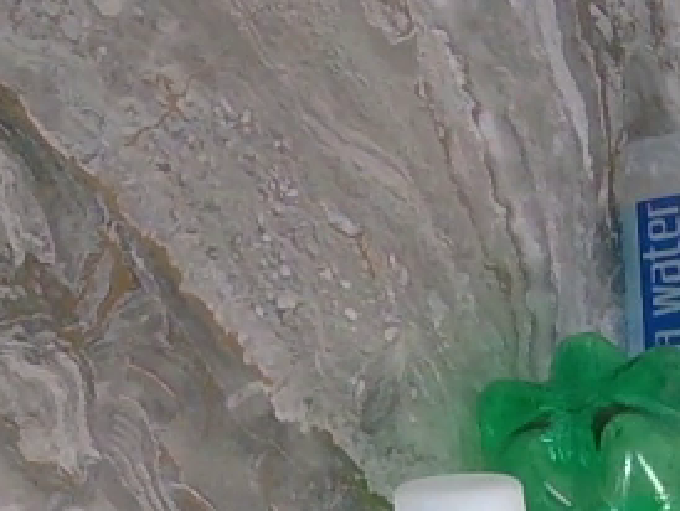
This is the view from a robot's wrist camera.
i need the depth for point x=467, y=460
11.1 inches
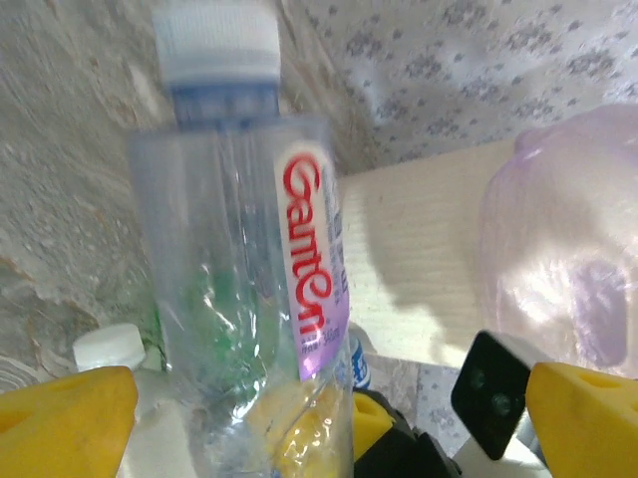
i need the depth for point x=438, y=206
13.7 inches
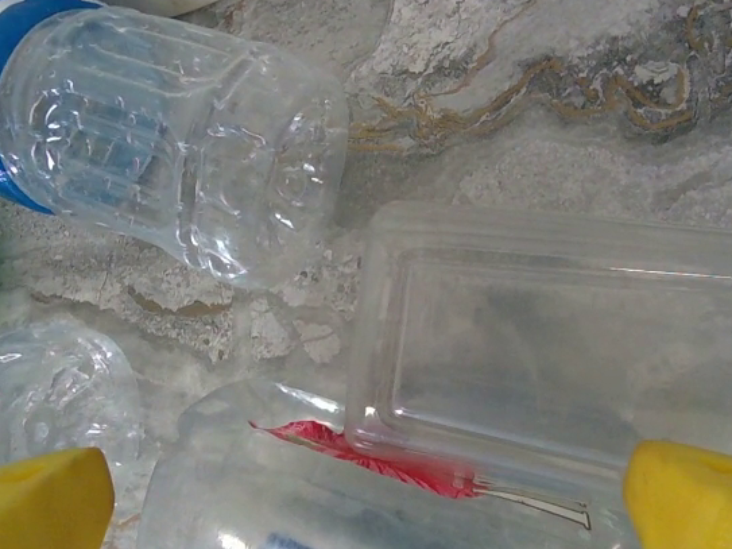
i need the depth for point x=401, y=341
6.3 inches
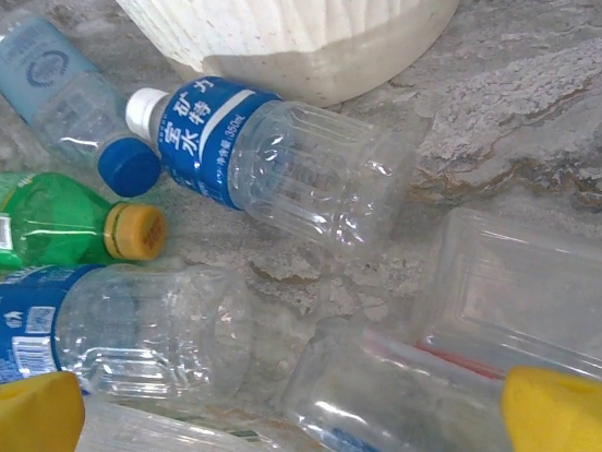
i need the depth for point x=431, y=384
6.0 inches
